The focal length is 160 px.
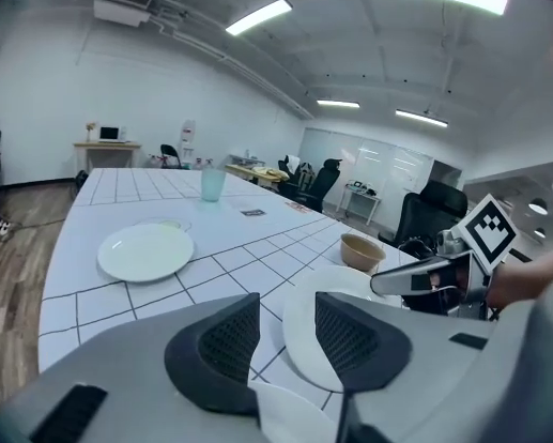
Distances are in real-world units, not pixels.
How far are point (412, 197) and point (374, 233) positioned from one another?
9.007ft

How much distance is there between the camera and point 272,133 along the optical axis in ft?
15.04

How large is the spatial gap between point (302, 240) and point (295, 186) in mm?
1935

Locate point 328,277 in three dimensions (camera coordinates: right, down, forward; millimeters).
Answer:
(71, 78, 209)

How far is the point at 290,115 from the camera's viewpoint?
478.2 cm

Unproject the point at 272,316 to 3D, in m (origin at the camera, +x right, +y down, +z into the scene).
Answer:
(-0.006, 0.120, 0.190)

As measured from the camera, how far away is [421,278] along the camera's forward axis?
14.3cm

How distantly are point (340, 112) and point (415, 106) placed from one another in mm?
2360

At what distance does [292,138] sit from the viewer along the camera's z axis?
17.406 ft

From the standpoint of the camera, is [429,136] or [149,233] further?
[429,136]

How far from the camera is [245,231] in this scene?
38.3 centimetres

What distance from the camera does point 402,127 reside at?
332.9 cm

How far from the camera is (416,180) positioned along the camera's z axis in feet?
10.65

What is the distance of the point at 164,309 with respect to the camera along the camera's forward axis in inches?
6.06

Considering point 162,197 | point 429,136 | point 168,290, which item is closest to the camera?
point 168,290

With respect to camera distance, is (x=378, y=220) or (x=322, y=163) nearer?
(x=378, y=220)

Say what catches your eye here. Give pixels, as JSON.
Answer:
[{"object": "plate", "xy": [301, 332]}]

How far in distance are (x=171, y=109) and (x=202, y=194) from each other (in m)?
3.46
